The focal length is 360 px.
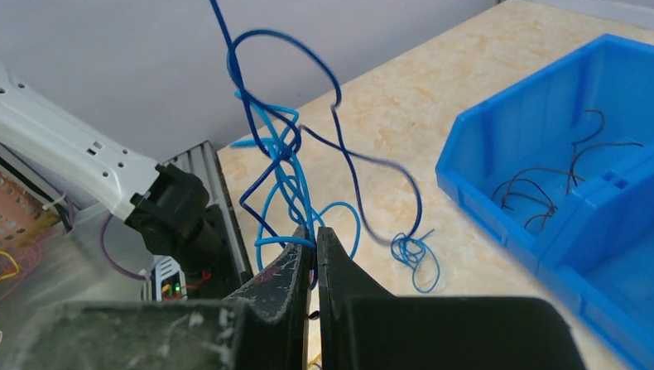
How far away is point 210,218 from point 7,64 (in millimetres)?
386

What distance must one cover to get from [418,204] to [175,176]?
0.298 metres

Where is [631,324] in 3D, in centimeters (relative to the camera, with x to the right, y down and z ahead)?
(22.0, 10.1, 25.6)

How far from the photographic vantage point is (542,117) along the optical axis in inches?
16.63

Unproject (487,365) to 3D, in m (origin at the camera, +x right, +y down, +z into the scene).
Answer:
(0.014, 0.015, 0.030)

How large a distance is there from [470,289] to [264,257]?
26.0 cm

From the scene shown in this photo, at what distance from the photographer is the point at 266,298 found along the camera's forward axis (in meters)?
0.076

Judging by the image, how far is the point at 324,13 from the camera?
0.679m

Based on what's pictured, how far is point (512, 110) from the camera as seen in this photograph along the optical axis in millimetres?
396

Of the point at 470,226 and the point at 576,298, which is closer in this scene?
the point at 576,298

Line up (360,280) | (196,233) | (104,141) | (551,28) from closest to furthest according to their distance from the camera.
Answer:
(360,280) < (104,141) < (196,233) < (551,28)

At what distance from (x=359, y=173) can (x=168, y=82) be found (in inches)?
15.39

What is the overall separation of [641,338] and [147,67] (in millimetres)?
718

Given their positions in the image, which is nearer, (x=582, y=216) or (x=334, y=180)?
(x=582, y=216)

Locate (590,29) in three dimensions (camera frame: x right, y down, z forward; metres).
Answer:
(0.446, -0.263, 0.597)

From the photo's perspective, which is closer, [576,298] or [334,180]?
[576,298]

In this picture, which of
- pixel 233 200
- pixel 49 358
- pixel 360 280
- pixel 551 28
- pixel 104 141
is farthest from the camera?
pixel 551 28

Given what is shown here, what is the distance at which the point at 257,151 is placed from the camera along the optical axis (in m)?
0.658

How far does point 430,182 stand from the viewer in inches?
18.88

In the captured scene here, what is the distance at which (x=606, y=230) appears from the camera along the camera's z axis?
29.4 cm

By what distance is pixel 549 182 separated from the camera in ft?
1.367

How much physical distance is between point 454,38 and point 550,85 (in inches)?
14.44

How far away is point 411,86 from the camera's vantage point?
0.645m
